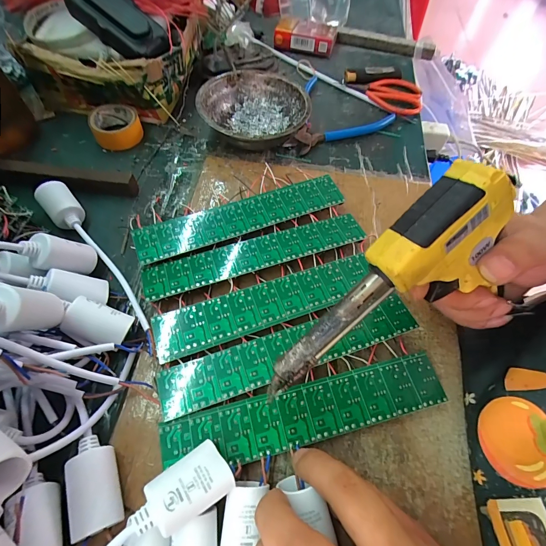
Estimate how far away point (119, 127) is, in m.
0.35
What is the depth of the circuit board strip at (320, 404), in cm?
22.4
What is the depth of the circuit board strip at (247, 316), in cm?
26.2
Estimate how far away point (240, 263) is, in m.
0.28
